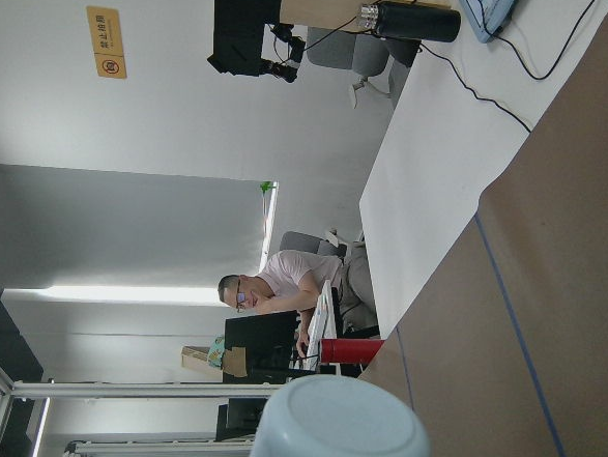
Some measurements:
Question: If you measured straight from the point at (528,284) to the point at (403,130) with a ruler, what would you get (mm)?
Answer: 831 mm

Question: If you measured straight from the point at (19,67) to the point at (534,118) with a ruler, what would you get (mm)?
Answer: 2721 mm

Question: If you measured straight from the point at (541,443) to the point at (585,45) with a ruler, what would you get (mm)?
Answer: 545 mm

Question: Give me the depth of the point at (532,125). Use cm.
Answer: 79.3 cm

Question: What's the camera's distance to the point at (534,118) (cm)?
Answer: 78.7 cm

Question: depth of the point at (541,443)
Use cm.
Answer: 58.1 cm

